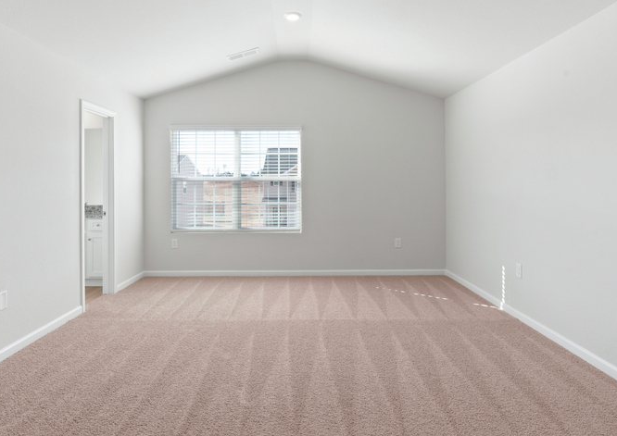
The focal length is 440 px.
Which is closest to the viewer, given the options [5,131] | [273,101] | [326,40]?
[5,131]

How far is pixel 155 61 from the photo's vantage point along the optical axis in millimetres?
4245

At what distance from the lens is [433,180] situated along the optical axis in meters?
5.60

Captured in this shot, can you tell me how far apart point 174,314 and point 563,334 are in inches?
122

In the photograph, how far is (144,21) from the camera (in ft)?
10.9

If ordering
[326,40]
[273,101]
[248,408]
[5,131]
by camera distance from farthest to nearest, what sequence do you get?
[273,101]
[326,40]
[5,131]
[248,408]

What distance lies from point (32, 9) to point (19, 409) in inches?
94.2

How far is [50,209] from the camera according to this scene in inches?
138

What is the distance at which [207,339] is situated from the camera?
3361mm

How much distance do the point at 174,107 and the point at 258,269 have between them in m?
2.32

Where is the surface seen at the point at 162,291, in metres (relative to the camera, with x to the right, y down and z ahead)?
(-1.60, 0.79, 4.83)

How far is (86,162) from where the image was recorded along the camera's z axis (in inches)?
223

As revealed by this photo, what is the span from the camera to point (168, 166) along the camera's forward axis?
18.1 feet

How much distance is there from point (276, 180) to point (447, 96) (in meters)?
2.37

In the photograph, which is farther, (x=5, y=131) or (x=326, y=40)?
(x=326, y=40)

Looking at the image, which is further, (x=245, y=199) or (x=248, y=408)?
(x=245, y=199)

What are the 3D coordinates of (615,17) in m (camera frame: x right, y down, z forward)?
(1.82, -1.20, 2.60)

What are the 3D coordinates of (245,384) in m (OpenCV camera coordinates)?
(-0.37, 0.96, 2.61)

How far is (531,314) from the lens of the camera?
3699 mm

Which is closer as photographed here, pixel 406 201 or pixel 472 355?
pixel 472 355

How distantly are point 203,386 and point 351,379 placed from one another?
2.84 feet

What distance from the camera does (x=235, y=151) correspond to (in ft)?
18.2

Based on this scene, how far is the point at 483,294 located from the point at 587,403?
2.19 m
